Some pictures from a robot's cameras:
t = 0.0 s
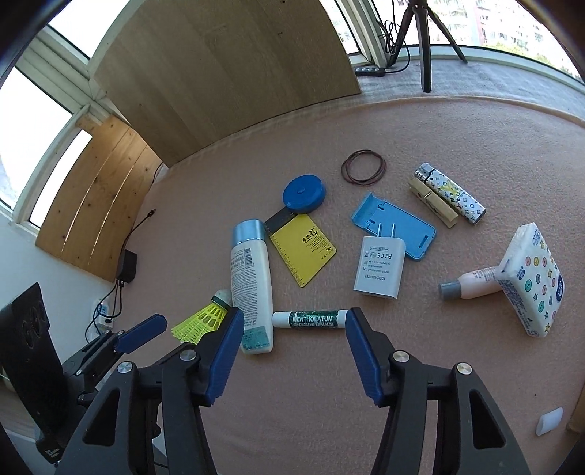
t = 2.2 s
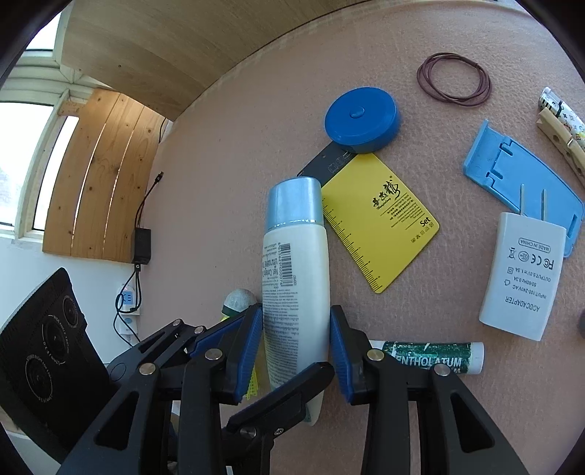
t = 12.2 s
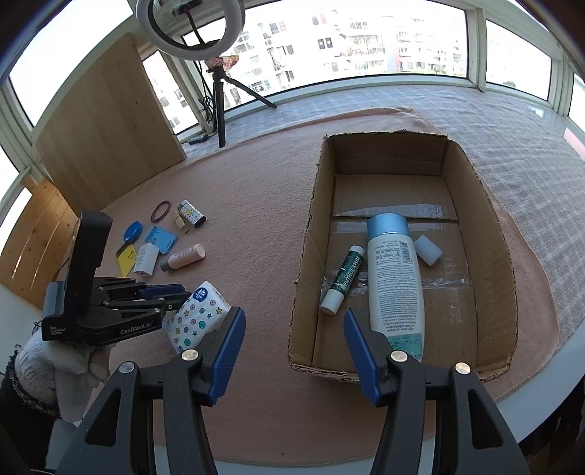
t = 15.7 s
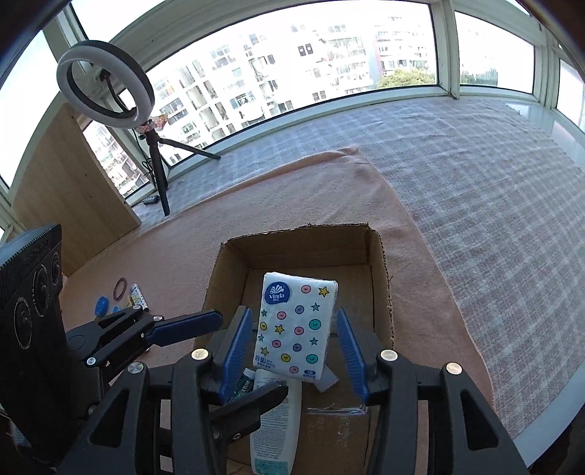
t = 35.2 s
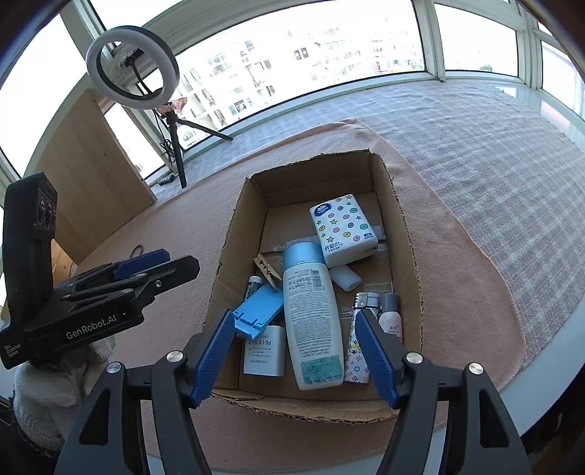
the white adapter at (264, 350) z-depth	18.5 cm.
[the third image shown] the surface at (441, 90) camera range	41.6 cm.
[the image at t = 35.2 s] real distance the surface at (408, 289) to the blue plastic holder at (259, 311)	13.4 cm.
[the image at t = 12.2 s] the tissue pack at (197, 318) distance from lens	20.5 cm.
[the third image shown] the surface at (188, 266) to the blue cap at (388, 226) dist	25.4 cm.
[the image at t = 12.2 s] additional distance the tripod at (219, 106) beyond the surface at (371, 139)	16.8 cm.
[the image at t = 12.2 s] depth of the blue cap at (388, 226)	19.9 cm.
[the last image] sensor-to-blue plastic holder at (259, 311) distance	20.8 cm.
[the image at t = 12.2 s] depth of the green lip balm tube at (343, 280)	19.6 cm.
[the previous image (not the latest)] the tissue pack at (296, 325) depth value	12.1 cm.
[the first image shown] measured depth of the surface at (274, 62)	27.9 cm.
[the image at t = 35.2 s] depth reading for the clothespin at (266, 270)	24.4 cm.
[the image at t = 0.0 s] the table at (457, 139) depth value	19.1 cm.
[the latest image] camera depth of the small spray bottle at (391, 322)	16.6 cm.
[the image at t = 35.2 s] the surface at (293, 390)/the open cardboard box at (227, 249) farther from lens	The open cardboard box at (227, 249).
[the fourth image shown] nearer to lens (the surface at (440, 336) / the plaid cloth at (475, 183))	The surface at (440, 336).
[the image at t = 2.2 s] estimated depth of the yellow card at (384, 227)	11.6 cm.
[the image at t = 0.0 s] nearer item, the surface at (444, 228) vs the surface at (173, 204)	The surface at (444, 228).
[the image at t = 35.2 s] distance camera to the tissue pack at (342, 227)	22.0 cm.
